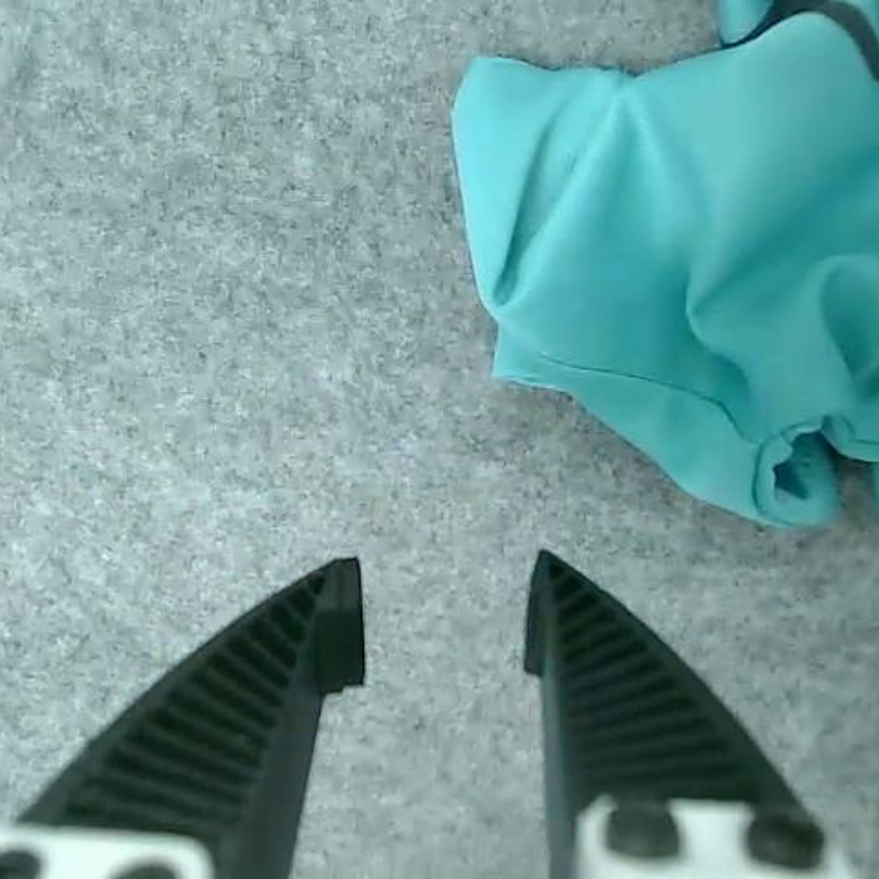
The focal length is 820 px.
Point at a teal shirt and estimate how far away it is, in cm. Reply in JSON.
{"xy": [737, 246], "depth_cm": 18.2}
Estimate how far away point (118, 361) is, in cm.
23.6
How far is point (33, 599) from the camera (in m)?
0.249
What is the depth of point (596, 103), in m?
0.181
